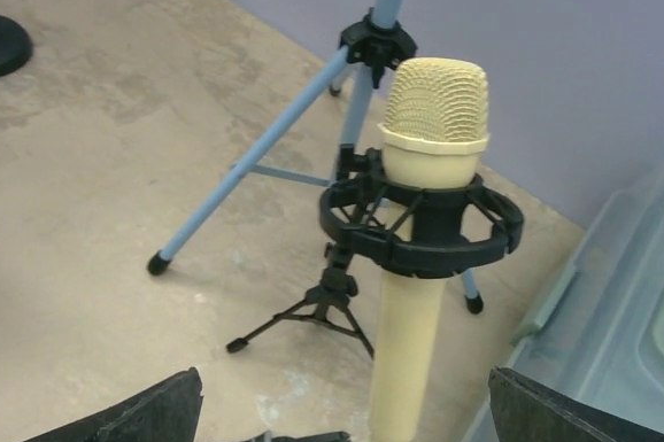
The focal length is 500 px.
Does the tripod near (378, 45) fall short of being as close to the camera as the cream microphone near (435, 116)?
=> yes
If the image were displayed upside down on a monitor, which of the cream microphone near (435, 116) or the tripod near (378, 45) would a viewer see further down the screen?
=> the tripod
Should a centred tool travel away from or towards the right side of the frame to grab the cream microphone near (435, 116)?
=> towards
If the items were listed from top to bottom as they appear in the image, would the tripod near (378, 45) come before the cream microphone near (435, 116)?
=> yes
